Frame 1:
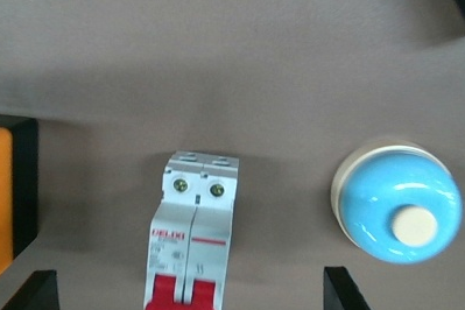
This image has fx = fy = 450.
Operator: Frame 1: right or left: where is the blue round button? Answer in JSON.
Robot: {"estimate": "right"}
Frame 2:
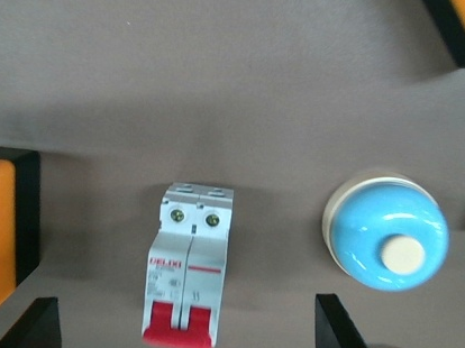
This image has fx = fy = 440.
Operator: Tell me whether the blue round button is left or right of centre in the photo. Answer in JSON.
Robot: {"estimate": "right"}
